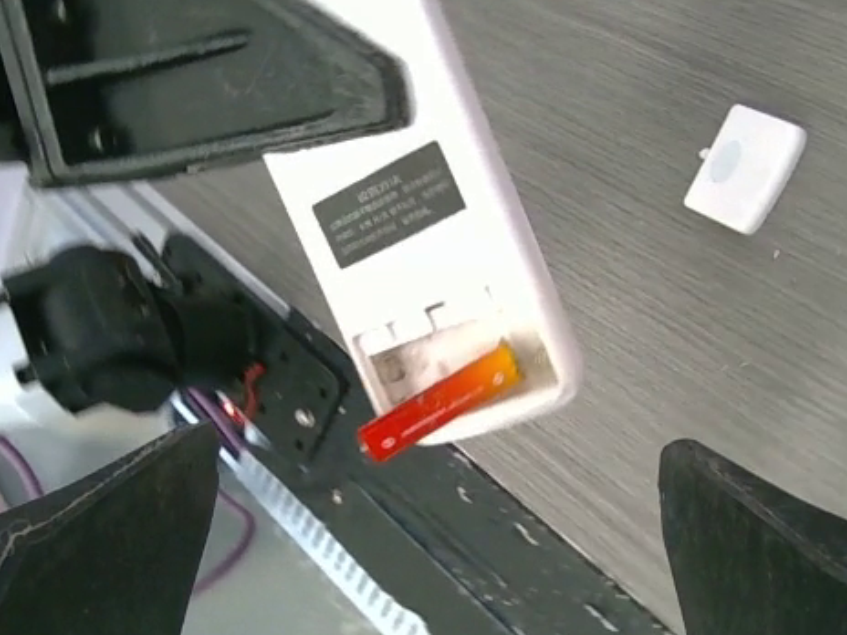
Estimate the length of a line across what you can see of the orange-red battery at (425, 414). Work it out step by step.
Actual span ≈ 4.3 cm
Endpoints: (366, 450), (516, 360)
Span in pixels = √((516 − 366)² + (450 − 360)²) = 175 px
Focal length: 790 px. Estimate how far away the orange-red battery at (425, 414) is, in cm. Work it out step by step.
Distance from the camera = focal length × actual span ÷ span in pixels = 790 × 4.3 ÷ 175 = 19.4 cm
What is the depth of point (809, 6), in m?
0.328
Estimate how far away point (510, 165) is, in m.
0.414
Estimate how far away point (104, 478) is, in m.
0.111
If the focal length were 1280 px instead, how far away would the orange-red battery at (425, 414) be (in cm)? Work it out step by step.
Distance from the camera = focal length × actual span ÷ span in pixels = 1280 × 4.3 ÷ 175 = 31.5 cm
